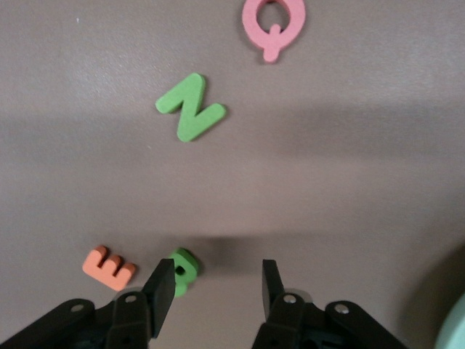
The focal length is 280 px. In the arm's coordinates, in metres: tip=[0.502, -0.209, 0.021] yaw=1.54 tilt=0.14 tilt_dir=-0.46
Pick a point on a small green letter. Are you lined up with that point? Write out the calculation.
Small green letter: pixel (182, 270)
Spot straight below the gripper: (222, 258)
Gap right in the picture ≈ -0.028 m
Gap up in the picture ≈ -0.008 m
Picture right, in the arm's axes = (cos(yaw), sin(yaw)) = (cos(1.54), sin(1.54)) = (0.031, 1.000)
Picture up, in the arm's axes = (-sin(yaw), cos(yaw)) = (-1.000, 0.031)
Move = gap right * picture right + gap up * picture up = -0.028 * (0.031, 1.000) + (-0.008) * (-1.000, 0.031) = (0.007, -0.028) m
New position = tip + move = (0.502, -0.209) + (0.007, -0.028) = (0.509, -0.237) m
Length of the move = sqrt(0.007^2 + (-0.028)^2) = 0.029 m
Lined up (within 0.02 m)? 0.029 >= 0.02, so no
